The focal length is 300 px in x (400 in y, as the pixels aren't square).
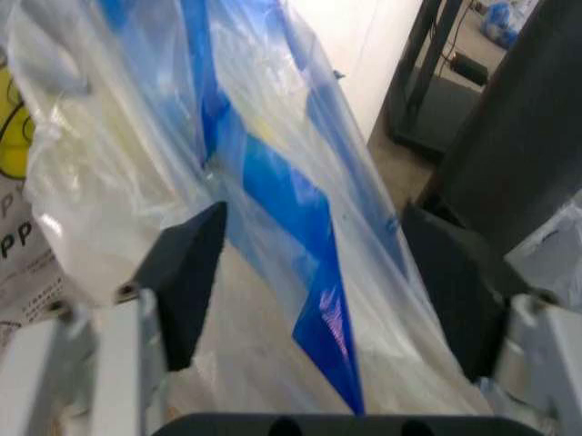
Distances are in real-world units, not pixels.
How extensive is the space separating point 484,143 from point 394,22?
28.1 centimetres

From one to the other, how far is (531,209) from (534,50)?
0.20m

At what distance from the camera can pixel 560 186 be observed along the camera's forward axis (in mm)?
502

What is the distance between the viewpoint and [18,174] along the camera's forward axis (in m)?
0.23

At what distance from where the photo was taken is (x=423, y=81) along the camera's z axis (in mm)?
997

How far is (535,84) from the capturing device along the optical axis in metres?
0.50

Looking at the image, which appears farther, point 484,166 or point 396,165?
point 396,165

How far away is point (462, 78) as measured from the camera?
5.089 feet

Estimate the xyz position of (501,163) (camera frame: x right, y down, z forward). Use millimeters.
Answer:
(399, -80, 559)

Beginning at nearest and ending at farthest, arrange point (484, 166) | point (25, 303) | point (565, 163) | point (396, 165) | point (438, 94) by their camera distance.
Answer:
point (25, 303), point (565, 163), point (484, 166), point (396, 165), point (438, 94)

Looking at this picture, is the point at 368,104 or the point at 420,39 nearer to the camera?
the point at 368,104

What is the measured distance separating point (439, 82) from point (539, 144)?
0.82m

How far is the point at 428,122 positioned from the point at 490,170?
1.742 ft

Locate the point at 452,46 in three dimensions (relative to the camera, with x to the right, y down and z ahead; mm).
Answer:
(935, -748, 1707)

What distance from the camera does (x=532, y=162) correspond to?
1.706ft

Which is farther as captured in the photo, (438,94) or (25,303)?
(438,94)

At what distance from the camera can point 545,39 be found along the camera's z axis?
1.579 feet

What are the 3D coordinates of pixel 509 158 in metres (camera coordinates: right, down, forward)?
(0.405, -0.084, 0.546)

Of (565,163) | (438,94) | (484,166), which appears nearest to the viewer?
(565,163)

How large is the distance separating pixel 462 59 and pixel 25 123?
5.994 feet

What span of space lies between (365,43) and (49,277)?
449 mm

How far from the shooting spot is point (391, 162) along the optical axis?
1.00m

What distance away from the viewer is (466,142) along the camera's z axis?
0.62 meters
